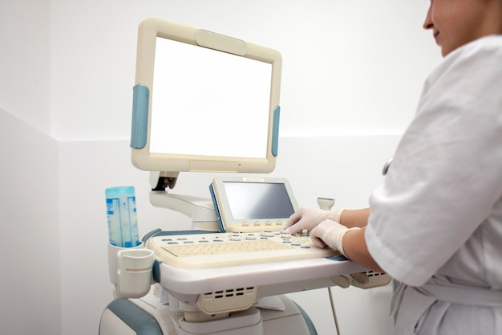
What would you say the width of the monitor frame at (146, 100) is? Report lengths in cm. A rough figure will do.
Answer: Around 47 centimetres across.
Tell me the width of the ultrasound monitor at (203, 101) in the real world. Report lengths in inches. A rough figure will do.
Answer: Somewhere near 18 inches.
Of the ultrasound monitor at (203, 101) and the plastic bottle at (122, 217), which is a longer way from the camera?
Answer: I think the ultrasound monitor.
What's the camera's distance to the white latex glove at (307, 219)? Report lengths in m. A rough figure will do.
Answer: About 1.30 metres from the camera.
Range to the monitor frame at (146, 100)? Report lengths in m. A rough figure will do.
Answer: 1.32 metres, roughly.
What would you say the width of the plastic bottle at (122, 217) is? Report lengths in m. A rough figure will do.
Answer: Looks like 0.06 metres.
